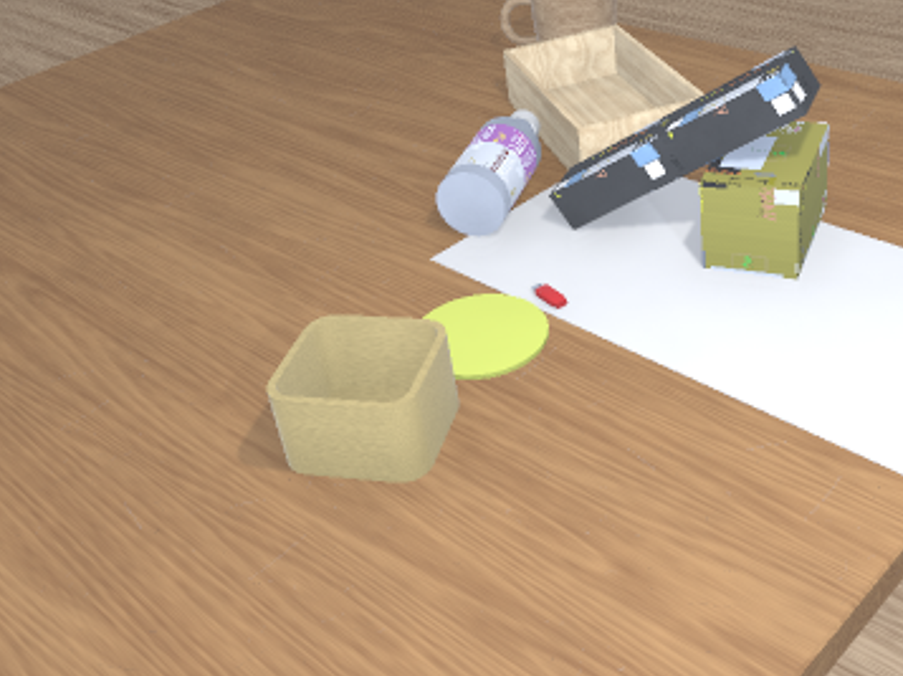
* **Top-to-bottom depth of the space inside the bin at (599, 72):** 5cm
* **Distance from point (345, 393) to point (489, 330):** 11cm
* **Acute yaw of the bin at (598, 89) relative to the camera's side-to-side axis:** 74°
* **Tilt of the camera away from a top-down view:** 55°
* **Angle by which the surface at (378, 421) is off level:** 89°
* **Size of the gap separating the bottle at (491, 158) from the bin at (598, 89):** 1cm
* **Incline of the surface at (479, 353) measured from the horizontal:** 0°
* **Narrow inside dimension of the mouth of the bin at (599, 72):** 11cm
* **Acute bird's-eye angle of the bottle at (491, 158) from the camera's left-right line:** 70°
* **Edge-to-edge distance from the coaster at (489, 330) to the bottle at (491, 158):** 9cm
